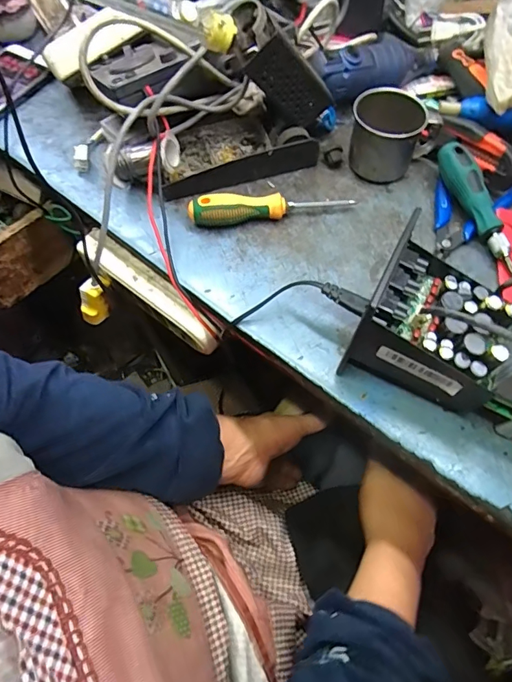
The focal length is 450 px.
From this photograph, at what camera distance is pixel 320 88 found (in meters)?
0.405

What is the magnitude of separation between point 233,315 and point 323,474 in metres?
0.266

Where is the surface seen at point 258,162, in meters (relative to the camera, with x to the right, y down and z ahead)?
(0.003, -0.177, 0.441)

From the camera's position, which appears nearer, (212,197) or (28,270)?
(212,197)

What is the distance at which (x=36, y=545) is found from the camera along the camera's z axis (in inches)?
9.71

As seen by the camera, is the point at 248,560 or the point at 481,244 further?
the point at 248,560

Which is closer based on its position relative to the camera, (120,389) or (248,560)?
(120,389)

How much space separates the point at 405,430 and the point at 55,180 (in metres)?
0.421

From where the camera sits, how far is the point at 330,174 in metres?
0.461

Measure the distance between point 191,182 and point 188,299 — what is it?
11.6 centimetres

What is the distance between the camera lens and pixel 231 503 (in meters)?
0.534

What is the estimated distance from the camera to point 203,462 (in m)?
0.435

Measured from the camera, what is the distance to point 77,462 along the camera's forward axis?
1.272ft

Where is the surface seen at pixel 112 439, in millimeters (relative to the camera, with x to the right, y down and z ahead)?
(-122, 84, 398)

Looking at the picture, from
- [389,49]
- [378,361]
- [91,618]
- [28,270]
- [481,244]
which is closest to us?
[91,618]

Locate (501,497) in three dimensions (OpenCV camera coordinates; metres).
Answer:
(0.175, 0.112, 0.314)

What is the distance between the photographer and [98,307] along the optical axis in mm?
498

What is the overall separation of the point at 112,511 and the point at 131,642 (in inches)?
4.62

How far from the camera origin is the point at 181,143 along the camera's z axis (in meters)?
0.472

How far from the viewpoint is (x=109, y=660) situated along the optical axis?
0.821ft

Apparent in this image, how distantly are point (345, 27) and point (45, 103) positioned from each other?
363 millimetres

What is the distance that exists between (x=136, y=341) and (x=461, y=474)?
0.998 m

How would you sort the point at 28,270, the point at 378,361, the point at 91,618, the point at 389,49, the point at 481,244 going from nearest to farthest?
1. the point at 91,618
2. the point at 378,361
3. the point at 481,244
4. the point at 389,49
5. the point at 28,270
